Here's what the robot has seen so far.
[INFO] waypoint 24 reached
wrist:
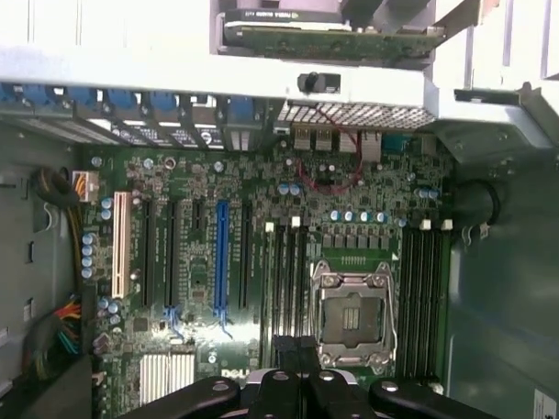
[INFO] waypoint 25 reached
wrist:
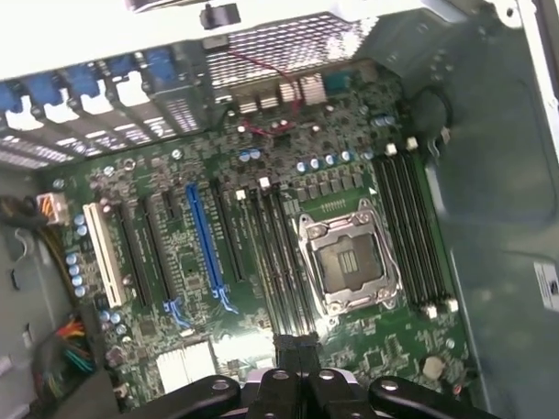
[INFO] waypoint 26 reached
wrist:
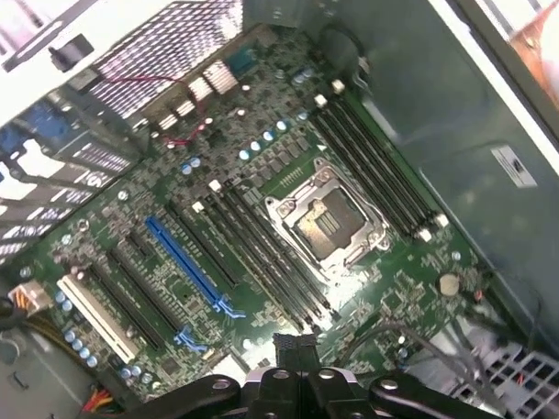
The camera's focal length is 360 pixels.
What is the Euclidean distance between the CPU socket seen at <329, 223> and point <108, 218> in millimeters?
192 millimeters.

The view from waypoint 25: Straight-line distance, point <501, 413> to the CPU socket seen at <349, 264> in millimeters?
188 millimeters.

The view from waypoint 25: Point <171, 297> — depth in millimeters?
304 millimeters.

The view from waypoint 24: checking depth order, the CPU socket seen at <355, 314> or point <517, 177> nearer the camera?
Point <517, 177>.

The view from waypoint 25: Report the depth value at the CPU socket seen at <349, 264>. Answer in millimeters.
326 millimeters.

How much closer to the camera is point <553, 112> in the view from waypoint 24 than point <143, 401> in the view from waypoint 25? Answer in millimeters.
125 millimeters.

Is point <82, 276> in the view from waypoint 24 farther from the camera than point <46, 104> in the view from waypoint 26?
Yes.

